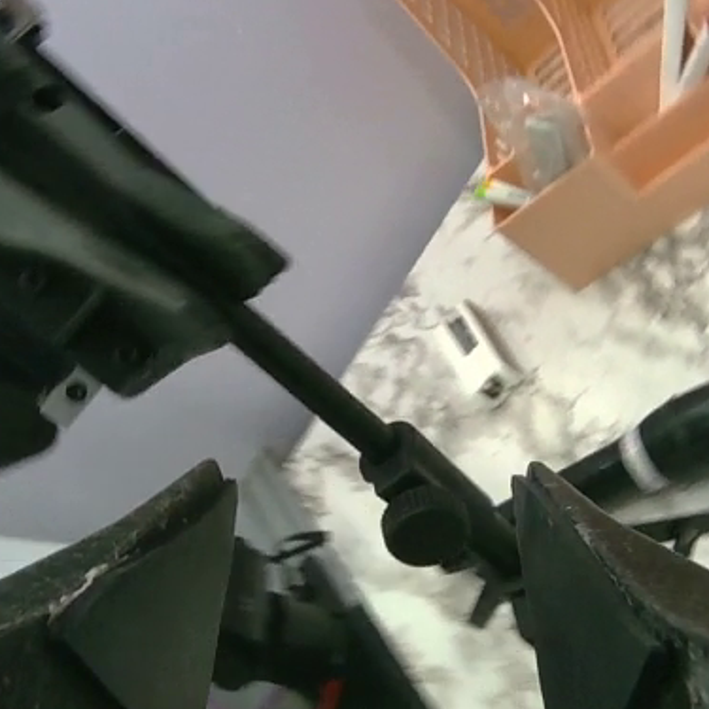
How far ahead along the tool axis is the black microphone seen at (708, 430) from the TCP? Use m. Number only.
0.138
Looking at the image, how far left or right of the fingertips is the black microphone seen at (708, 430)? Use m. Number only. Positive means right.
+0.160
